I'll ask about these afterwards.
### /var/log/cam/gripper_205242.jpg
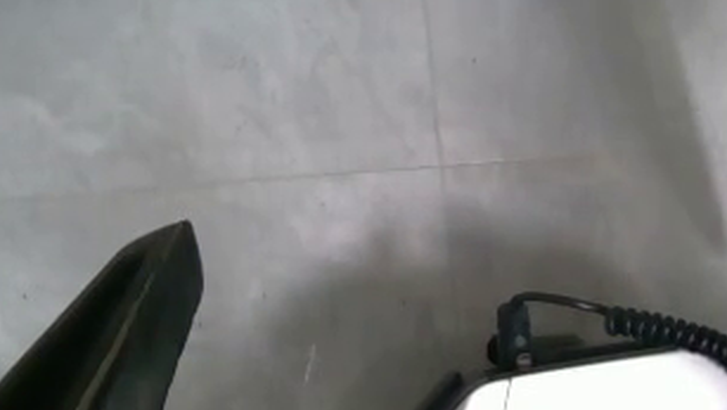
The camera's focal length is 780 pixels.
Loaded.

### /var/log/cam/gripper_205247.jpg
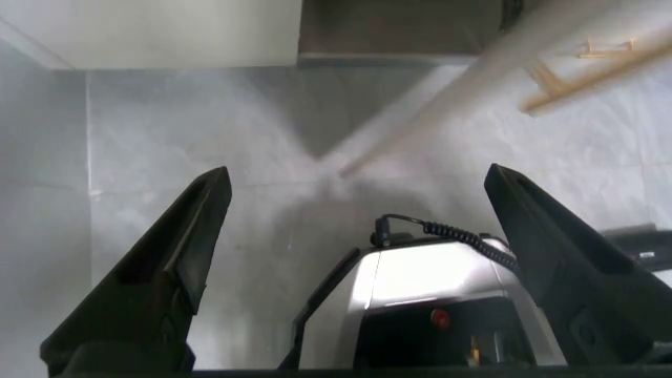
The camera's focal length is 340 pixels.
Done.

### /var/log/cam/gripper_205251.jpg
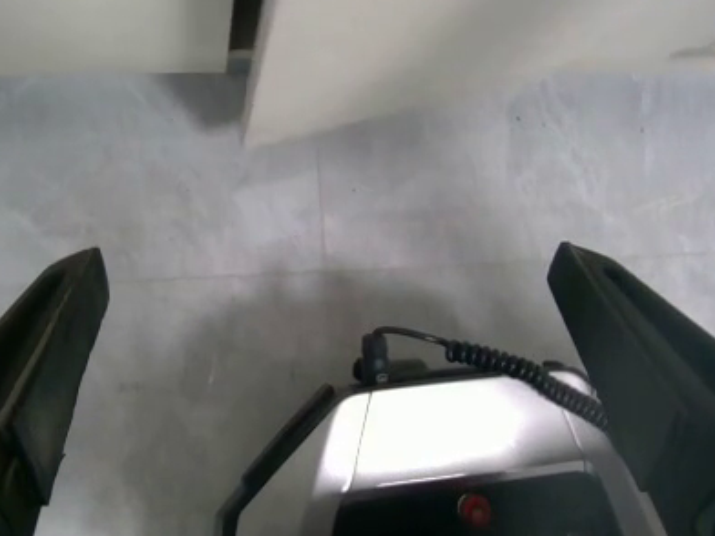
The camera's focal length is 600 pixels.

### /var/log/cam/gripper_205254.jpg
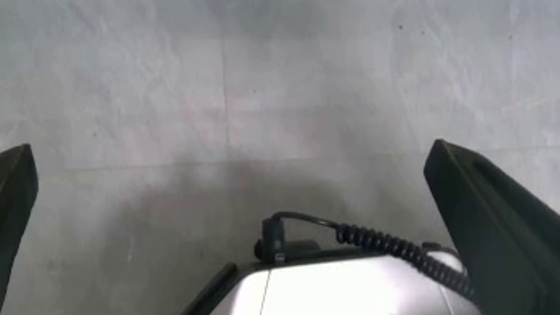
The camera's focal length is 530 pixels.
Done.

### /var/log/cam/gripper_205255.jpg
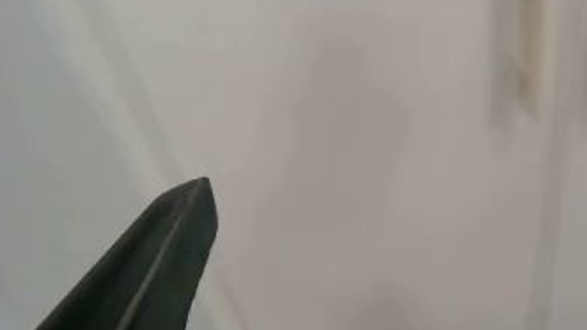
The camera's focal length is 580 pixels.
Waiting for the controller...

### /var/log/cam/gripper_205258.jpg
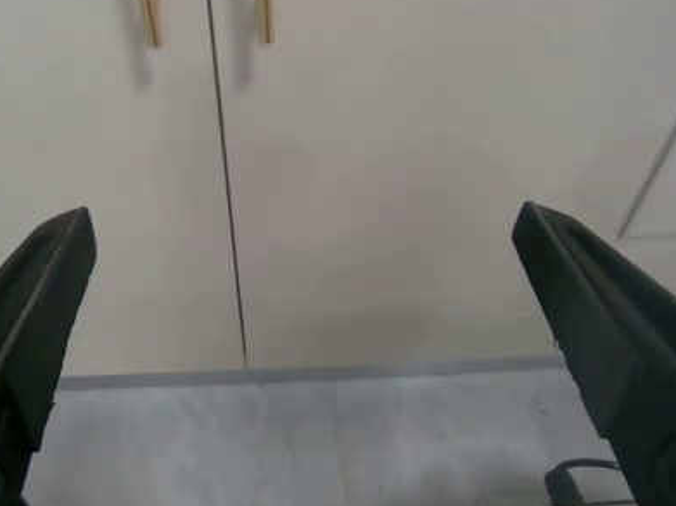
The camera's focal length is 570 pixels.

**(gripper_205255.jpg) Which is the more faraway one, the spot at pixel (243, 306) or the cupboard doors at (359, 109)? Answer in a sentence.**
It would be the spot at pixel (243, 306).

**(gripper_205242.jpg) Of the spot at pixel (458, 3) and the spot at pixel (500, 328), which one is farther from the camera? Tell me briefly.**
Farther: the spot at pixel (458, 3)

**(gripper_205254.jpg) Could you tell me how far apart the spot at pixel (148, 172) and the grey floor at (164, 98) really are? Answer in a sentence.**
That's roughly 11.1 cm.

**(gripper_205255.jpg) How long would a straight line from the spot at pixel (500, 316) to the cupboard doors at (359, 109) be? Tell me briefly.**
Around 37.5 cm.

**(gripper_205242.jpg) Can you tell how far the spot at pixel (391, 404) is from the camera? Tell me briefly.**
76.0 cm, roughly.

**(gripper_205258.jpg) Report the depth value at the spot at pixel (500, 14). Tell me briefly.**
Estimated at 43.2 cm.

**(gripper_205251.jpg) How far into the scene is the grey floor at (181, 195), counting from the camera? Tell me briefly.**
Looks like 74.2 cm.

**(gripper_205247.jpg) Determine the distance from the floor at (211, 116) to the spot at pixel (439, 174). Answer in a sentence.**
I'd say 54.3 cm.

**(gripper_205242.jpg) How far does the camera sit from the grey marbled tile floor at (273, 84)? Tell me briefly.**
Close to 77.5 cm.

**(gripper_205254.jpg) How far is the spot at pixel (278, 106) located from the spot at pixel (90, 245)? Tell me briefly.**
About 34.7 cm, straight-line.

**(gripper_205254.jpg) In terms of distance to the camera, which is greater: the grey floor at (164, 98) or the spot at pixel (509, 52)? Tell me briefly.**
the spot at pixel (509, 52)

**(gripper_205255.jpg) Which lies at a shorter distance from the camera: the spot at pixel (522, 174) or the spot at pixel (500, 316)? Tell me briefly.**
The spot at pixel (522, 174), I think.

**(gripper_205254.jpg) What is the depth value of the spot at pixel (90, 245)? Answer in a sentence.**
The spot at pixel (90, 245) sits about 71.2 cm away.

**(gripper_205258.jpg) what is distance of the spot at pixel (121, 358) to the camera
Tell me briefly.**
Maybe 67.5 cm.

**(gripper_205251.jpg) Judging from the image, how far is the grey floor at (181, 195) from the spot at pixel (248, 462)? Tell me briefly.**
approx 35.4 cm

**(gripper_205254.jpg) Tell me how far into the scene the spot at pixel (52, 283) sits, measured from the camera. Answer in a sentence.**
I'd say 69.2 cm.

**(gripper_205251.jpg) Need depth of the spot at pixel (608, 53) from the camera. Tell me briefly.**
72.8 cm, roughly.

